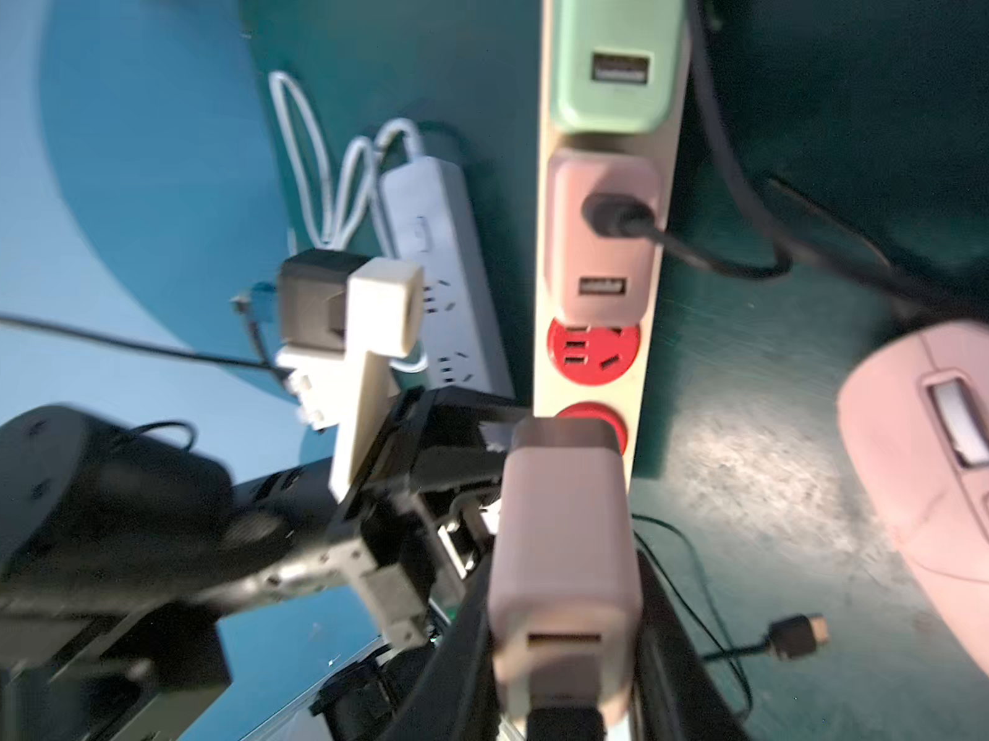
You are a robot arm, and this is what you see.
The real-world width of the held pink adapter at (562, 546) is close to 0.025 m.
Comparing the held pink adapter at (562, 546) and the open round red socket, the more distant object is the open round red socket.
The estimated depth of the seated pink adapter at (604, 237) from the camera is 0.119 m.
